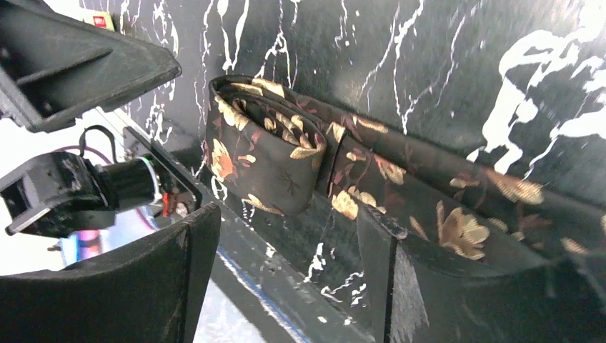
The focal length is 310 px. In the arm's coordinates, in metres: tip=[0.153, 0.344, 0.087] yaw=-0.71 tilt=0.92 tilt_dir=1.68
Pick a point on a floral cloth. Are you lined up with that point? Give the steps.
Floral cloth: at (291, 146)
Where the gripper would land if lowered vertically: (357, 181)
Gap right in the image ≈ -0.018 m
Gap up in the image ≈ 0.025 m
Image right, in the arm's axes = (cos(yaw), sin(yaw)) = (cos(-0.71), sin(-0.71)) = (0.758, -0.652)
Image up, in the arm's axes = (-sin(yaw), cos(yaw)) = (0.652, 0.758)
Move = gap right × image right + gap up × image up = -0.018 × (0.758, -0.652) + 0.025 × (0.652, 0.758) = (0.003, 0.031) m
New position = tip + move = (0.153, 0.344) + (0.003, 0.031) = (0.156, 0.375) m
Length of the move = √(0.003² + 0.031²) = 0.031 m
Lined up (within 0.02 m)? 0.031 ≥ 0.02, so no
